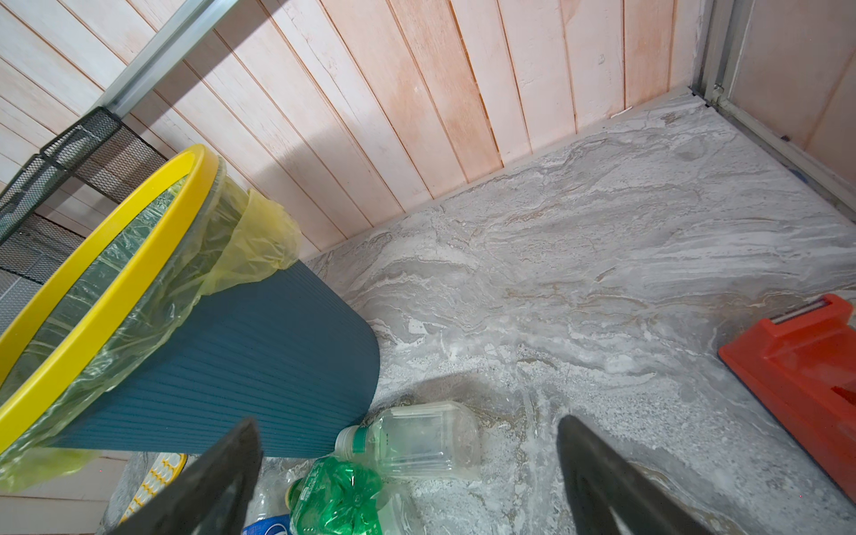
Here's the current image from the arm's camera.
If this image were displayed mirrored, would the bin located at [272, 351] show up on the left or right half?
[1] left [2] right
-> 2
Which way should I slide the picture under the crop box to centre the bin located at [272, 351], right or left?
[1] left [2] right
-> 2
